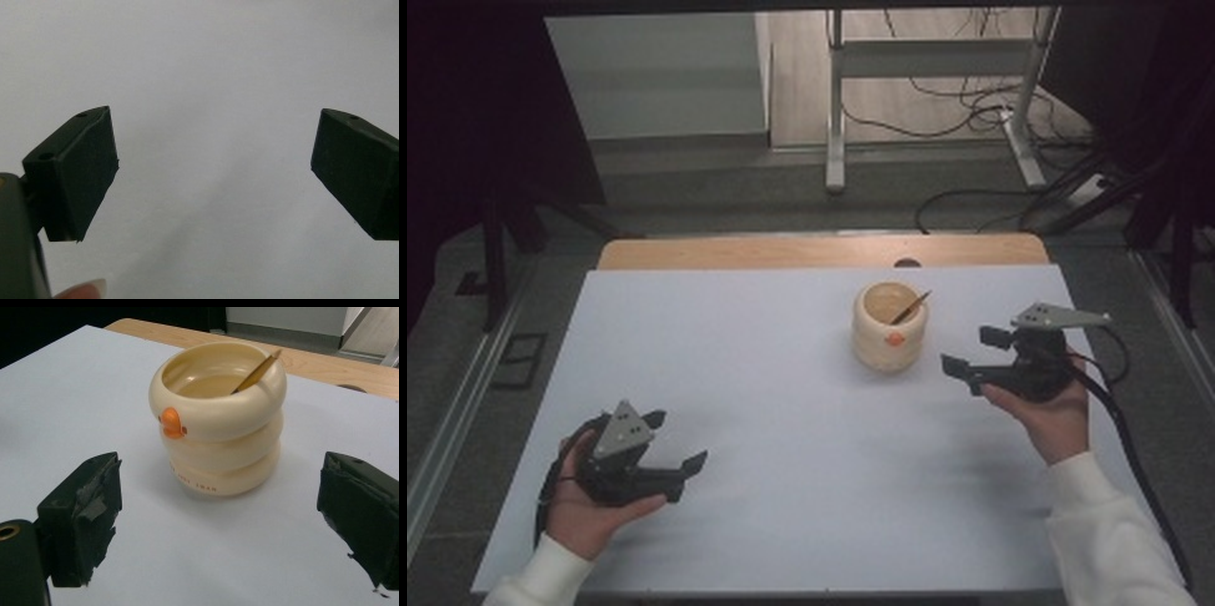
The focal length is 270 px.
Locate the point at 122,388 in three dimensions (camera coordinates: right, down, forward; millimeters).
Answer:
(-110, -98, 387)

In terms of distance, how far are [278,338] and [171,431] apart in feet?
5.66

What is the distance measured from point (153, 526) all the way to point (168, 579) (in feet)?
0.15

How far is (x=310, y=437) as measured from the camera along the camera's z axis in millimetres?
272

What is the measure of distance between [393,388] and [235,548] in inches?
11.29

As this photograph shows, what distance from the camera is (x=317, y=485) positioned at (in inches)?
9.17

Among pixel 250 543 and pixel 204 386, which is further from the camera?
pixel 204 386

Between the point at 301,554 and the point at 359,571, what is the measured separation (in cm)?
3.8

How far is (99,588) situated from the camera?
200mm

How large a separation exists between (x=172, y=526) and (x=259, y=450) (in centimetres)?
9.5

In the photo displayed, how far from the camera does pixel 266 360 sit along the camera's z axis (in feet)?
0.64

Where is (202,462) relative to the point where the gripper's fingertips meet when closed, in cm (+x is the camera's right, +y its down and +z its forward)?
(-0.4, -0.2, 9.1)

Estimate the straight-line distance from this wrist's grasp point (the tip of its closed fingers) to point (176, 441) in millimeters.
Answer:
90

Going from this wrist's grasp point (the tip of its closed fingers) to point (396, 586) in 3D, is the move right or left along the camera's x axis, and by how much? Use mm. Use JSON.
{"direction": "right", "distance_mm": 43}

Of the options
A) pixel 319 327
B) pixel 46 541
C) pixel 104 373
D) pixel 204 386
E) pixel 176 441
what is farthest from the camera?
pixel 319 327

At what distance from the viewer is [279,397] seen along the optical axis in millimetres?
187

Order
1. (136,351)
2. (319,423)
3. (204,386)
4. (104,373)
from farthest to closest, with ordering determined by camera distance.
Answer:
1. (136,351)
2. (104,373)
3. (319,423)
4. (204,386)

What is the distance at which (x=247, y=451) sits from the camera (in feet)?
0.65

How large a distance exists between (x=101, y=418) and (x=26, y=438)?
99 millimetres

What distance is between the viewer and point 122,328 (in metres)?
0.59

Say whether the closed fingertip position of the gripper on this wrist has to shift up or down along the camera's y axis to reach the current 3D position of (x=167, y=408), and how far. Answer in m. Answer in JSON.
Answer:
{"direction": "up", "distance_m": 0.038}

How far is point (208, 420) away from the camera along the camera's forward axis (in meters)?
0.17

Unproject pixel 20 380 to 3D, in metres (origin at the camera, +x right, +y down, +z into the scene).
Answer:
(-0.304, -0.128, 0.450)

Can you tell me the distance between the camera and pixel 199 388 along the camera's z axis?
24.7 centimetres

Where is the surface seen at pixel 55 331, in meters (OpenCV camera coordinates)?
(-0.588, -0.512, 1.086)

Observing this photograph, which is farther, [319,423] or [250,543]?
[319,423]

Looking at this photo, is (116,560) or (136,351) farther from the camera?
(136,351)
